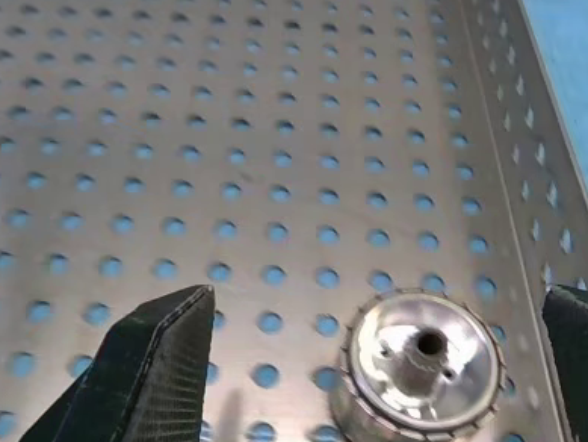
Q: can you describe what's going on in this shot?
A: a shiny round metal part with a notched rim and a hole in its center sits on a perforated metal surface. two dark gripper fingers reach in from the lower left and right edges. there's blue showing through the holes and at the top right corner.
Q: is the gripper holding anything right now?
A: no, nothing yet
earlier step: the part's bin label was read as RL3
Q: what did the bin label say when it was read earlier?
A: the bin label said RL3.
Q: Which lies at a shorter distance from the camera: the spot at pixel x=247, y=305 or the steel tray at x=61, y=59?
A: The spot at pixel x=247, y=305.
